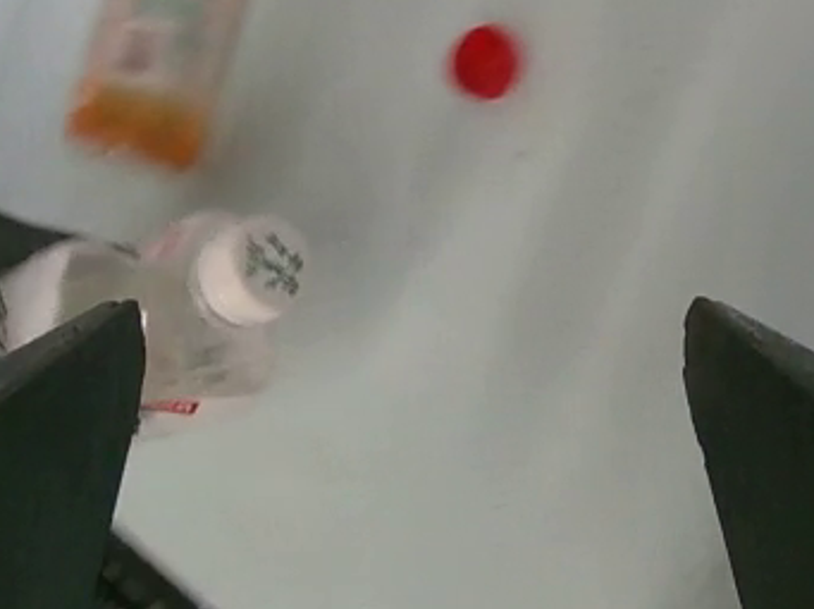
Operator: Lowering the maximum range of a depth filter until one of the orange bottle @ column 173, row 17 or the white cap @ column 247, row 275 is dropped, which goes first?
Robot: The orange bottle.
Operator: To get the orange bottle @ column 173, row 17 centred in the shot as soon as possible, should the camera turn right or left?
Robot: Left.
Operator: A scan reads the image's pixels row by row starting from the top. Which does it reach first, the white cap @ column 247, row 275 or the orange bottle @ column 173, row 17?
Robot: The orange bottle.
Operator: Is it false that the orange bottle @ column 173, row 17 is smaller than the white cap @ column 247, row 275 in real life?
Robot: Yes.
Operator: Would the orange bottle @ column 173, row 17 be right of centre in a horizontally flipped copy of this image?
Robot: Yes.
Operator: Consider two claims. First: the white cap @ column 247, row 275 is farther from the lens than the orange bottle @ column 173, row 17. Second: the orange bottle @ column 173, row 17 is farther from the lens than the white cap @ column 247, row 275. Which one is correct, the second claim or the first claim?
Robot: The second claim.
